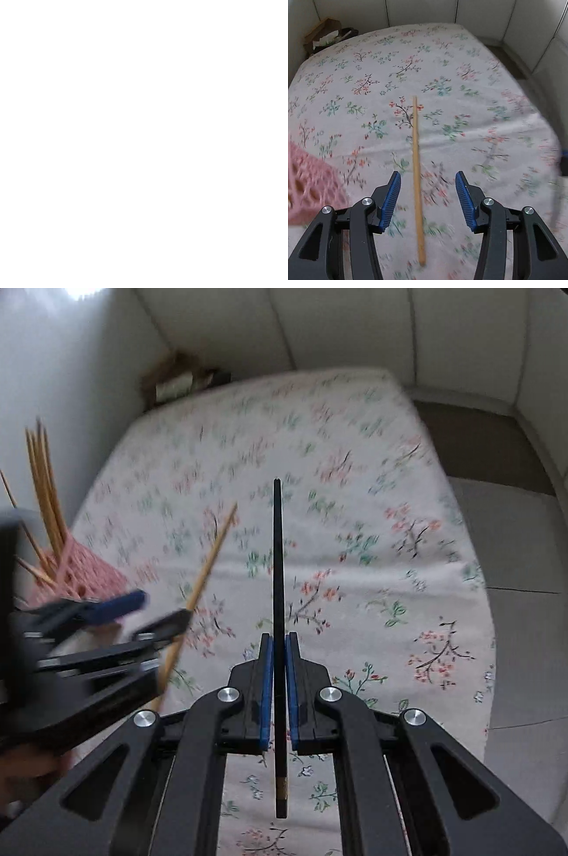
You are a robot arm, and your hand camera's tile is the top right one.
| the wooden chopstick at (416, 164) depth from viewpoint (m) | 0.175 |
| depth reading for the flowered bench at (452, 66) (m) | 0.251 |
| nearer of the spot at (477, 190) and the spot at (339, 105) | spot at (477, 190) |
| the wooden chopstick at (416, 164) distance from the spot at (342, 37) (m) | 0.589 |
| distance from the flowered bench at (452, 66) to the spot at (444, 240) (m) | 0.290 |
